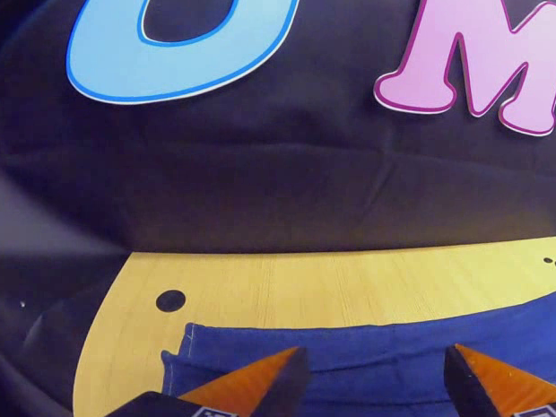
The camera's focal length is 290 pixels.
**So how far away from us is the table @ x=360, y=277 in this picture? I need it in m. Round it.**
0.40 m.

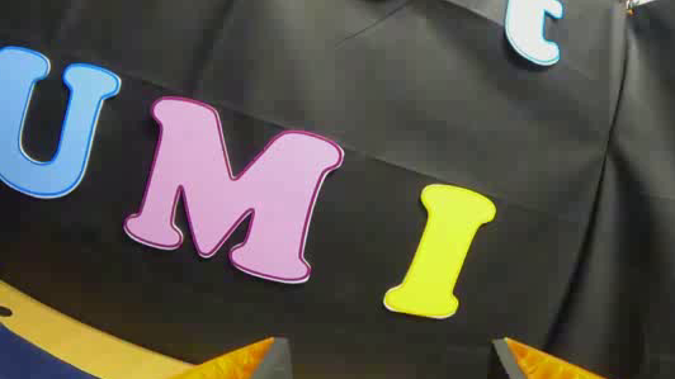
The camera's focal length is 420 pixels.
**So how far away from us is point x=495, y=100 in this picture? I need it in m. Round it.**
0.72 m.

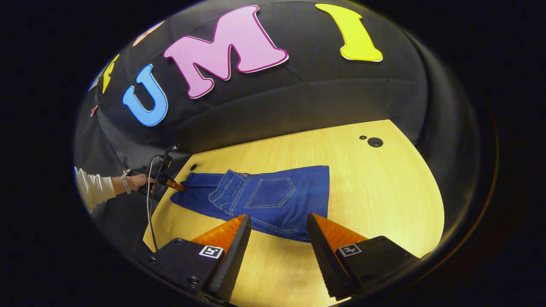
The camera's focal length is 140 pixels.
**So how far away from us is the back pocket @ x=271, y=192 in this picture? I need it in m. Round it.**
0.34 m.

